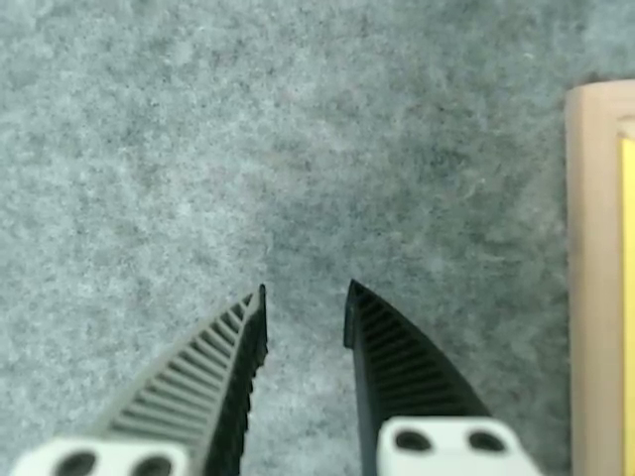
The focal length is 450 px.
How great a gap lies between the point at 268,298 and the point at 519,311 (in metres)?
0.07

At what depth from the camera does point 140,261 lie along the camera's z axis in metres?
0.13

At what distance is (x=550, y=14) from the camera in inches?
4.71

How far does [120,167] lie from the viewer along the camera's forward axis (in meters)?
0.13

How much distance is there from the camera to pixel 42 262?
0.435 feet

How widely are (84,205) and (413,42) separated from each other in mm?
103

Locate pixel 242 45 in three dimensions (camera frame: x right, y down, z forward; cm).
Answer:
(-2.1, -5.4, 12.4)

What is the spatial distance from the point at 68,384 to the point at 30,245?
4.3 centimetres

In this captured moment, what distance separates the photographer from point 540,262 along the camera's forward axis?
0.12 m

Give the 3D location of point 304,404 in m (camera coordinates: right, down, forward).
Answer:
(-0.004, 0.047, 0.131)

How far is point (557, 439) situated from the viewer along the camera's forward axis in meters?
0.13

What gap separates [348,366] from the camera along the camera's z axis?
12.9cm

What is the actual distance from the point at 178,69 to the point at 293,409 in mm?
102

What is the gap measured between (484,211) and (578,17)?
57mm

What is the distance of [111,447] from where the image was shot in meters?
0.07

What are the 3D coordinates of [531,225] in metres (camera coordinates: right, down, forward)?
(0.059, -0.004, 0.123)

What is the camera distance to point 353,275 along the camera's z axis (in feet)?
0.42

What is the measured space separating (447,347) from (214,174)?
8.3cm
